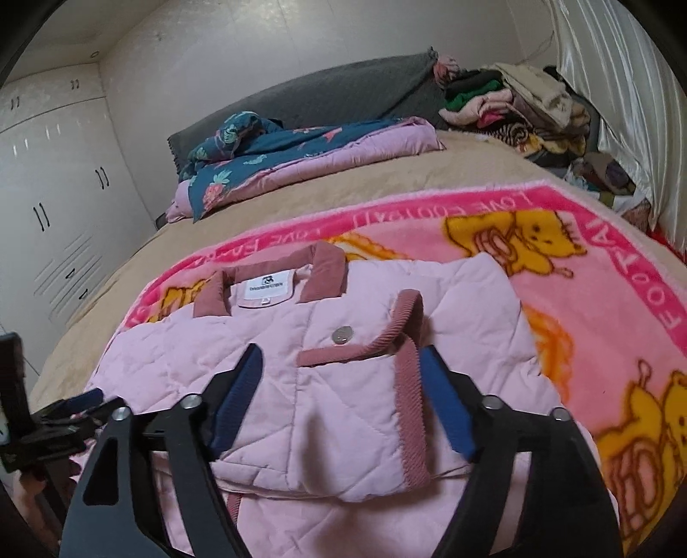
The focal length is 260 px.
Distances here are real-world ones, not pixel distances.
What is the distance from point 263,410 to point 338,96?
1.896 metres

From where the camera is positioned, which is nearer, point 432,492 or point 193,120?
point 432,492

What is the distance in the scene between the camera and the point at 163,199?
6.962ft

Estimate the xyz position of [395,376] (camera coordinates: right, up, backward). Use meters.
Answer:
(0.032, -0.056, -0.147)

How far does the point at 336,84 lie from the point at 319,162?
968mm

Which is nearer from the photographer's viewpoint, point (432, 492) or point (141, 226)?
point (432, 492)

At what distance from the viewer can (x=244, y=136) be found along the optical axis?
119.9 cm

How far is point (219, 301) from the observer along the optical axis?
34.6cm

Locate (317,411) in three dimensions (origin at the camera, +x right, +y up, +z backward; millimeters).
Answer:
(-15, -82, -151)

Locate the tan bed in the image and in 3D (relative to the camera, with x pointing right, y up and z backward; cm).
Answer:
(430, 180), at (24.8, 28.2, -67.5)

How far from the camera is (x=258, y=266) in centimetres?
41.3

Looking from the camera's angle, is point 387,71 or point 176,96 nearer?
point 387,71

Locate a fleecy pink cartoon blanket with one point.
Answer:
(601,309)

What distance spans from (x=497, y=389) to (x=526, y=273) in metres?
0.211

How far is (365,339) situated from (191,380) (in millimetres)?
148

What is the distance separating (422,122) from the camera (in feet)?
3.288

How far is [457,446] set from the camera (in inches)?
2.72

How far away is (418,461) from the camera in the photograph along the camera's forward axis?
0.352 feet

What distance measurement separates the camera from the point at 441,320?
0.662ft

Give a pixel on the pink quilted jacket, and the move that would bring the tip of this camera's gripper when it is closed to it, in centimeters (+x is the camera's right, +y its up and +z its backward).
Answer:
[344,386], offset (0.0, -2.9, -2.6)
